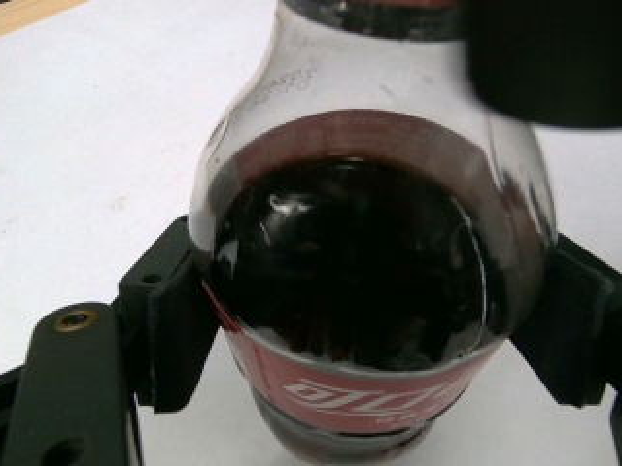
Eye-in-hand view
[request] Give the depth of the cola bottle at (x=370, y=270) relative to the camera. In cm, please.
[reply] The cola bottle at (x=370, y=270) has a depth from the camera of 6.4 cm.
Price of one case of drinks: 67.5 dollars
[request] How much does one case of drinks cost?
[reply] One case of drinks costs 67.5 dollars.
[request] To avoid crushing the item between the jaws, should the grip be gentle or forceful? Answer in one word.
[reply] Gentle
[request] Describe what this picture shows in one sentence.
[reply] A black gripper holds a clear plastic bottle of dark liquid with a red label over a white surface.
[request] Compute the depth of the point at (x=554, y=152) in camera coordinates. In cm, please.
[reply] The depth of the point at (x=554, y=152) is 28.5 cm.
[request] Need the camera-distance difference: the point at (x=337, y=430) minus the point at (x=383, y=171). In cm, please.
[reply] Relative to the point at (x=383, y=171), the point at (x=337, y=430) is further back by 2.4 cm.
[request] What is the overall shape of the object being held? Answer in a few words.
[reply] Rounded, narrowing toward the top
